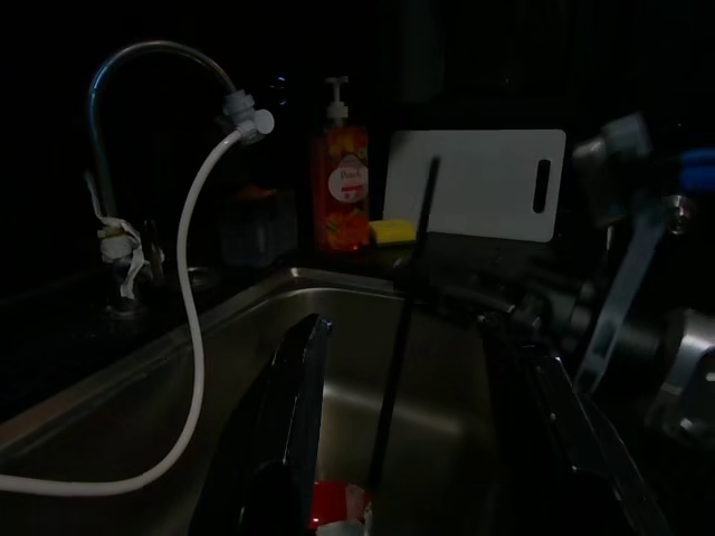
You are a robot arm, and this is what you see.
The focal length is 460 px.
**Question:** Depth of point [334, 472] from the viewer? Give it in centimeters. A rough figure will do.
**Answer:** It's roughly 59 centimeters from the lens.

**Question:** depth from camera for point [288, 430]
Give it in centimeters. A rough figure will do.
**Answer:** It's roughly 7 centimeters from the lens.

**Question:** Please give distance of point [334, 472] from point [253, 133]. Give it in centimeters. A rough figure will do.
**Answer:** Just about 43 centimeters.

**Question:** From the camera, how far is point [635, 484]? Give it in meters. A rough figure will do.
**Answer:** Around 0.06 meters.

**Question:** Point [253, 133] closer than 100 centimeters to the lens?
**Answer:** Yes.

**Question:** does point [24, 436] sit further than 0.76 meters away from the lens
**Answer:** No.

